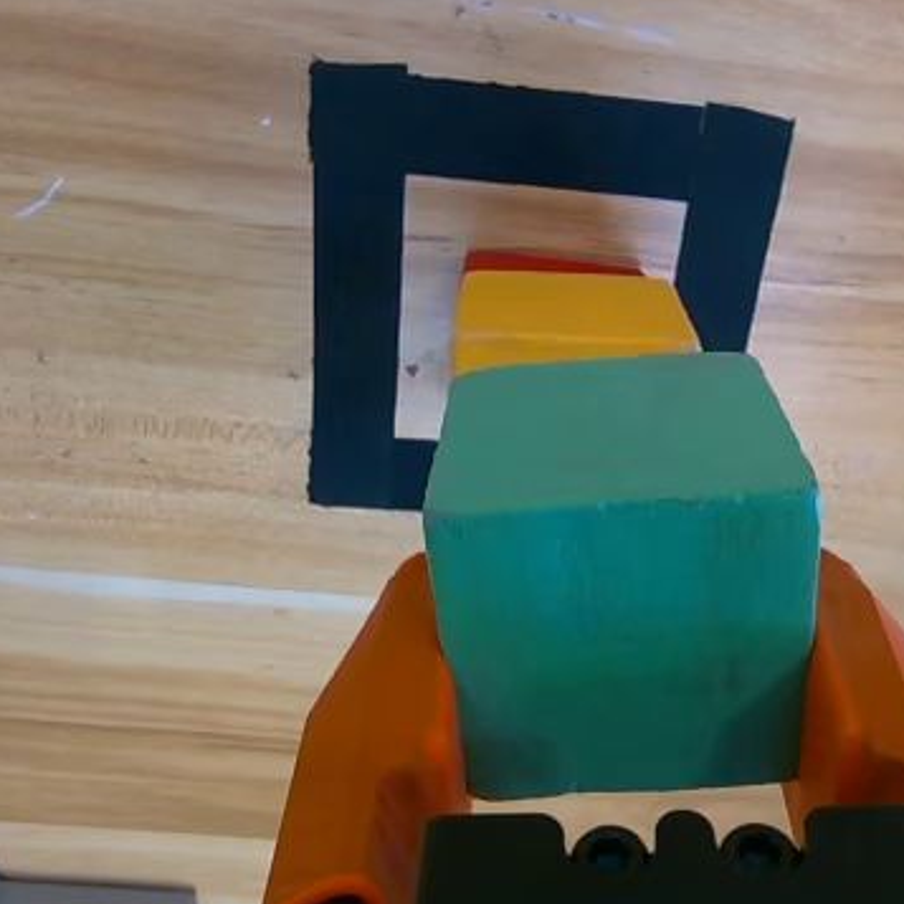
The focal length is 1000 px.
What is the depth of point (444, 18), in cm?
20.2
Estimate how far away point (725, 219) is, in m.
0.223
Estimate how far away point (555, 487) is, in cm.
10.6
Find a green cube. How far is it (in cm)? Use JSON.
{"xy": [621, 512], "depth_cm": 10.3}
